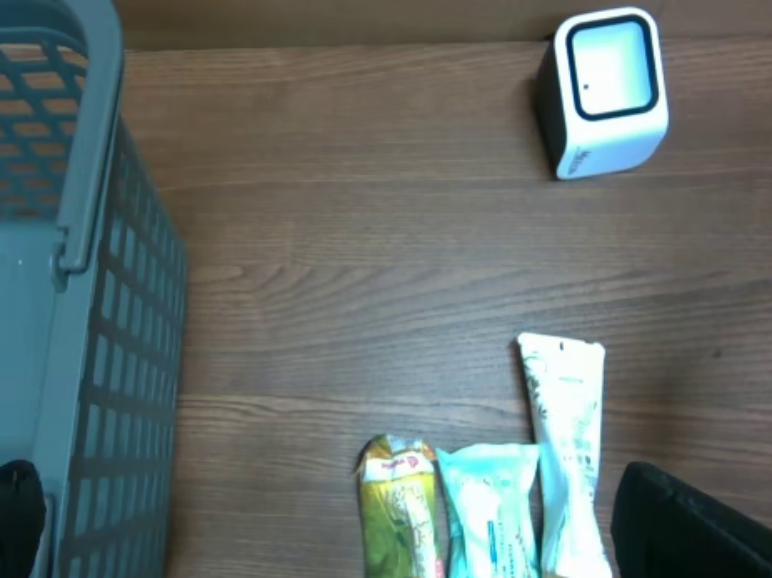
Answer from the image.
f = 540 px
Operator: Say how far the tool tip is from the green snack bag at <396, 468>. (in centimeters)
Robot: The distance separating the green snack bag at <396, 468> from the fingertips is 34.4 cm.
Operator: Is the tube at <562, 360> within a radius of 30 cm around the gripper fingertips? (Y/N)
Robot: N
Operator: In the approach direction, what's the distance between the fingertips and the teal wipes pack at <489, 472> (centimeters)?
Robot: The teal wipes pack lies ahead of the gripper tips, along the gripper axis, by 25.4 cm.
Operator: Give the lateral move that would center the gripper on the teal wipes pack. (in centimeters)
Robot: Centering the tool tip on the teal wipes pack calls for a sideways translation of 13.4 cm to the right.
